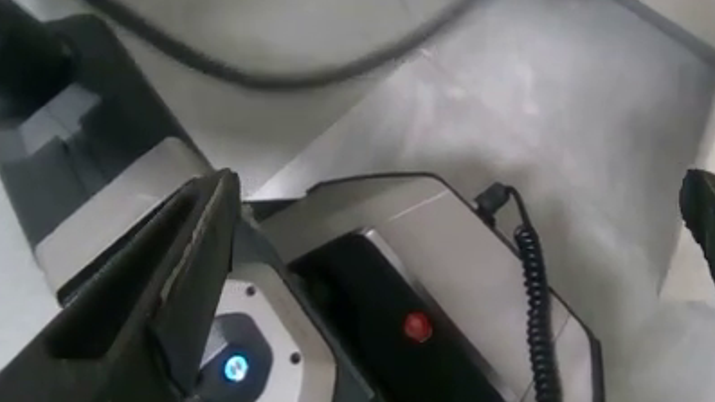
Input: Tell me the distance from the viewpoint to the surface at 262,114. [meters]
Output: 0.912
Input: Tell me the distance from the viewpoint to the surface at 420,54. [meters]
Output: 0.967
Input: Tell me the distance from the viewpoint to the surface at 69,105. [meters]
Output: 0.633
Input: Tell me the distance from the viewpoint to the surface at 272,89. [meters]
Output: 0.887
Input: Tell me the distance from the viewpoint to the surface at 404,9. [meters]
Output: 0.880
